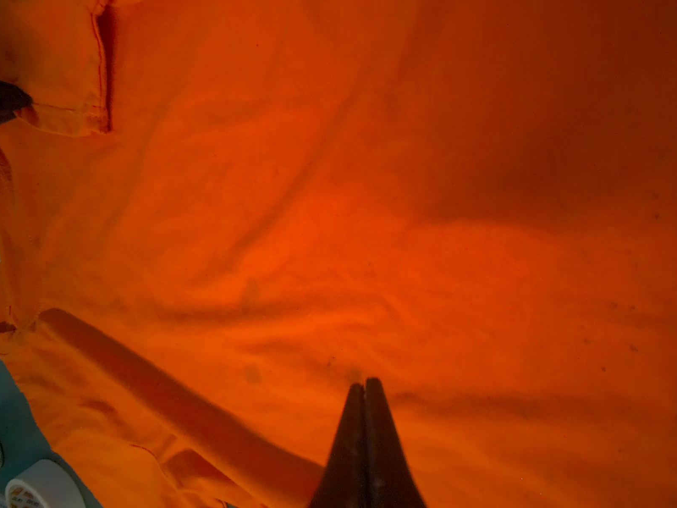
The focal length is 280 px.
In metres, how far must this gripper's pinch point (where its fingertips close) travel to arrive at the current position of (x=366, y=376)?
0.079

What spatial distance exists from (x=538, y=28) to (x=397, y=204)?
0.284 ft

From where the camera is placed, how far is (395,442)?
6.6cm

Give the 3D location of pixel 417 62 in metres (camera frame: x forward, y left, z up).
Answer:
(0.124, -0.036, 0.081)

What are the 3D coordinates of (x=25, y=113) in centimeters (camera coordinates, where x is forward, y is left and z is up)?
(23.2, 24.2, 10.2)

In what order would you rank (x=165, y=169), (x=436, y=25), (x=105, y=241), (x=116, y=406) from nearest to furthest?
(x=436, y=25) < (x=165, y=169) < (x=105, y=241) < (x=116, y=406)

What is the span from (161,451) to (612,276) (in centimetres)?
34.9

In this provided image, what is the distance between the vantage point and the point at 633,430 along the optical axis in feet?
0.408

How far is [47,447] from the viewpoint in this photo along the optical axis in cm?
35.8

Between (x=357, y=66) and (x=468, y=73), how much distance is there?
51 millimetres

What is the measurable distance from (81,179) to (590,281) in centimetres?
32.7

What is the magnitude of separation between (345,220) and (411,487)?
0.375 ft

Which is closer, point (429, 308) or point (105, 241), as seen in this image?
point (429, 308)

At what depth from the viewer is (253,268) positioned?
183mm

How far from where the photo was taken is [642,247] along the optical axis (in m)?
0.109

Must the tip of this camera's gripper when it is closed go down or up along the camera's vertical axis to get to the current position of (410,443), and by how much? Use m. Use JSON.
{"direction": "down", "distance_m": 0.058}

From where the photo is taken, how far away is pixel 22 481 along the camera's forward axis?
340 millimetres

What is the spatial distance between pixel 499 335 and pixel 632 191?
0.259 feet

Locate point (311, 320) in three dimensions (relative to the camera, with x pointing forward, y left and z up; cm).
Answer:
(17.5, 1.6, -3.7)

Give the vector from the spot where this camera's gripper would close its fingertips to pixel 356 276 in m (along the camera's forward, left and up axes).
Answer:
(0.061, -0.005, 0.035)

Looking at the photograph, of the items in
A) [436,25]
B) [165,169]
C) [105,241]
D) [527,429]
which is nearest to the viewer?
[436,25]

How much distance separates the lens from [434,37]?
4.68 inches

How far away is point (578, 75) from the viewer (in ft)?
0.342

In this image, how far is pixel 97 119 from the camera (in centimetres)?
20.4

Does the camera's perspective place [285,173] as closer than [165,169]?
Yes

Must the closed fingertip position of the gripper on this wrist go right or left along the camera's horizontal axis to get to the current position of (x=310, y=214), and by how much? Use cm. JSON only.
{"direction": "left", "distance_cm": 2.1}

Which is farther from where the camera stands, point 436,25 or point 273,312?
point 273,312
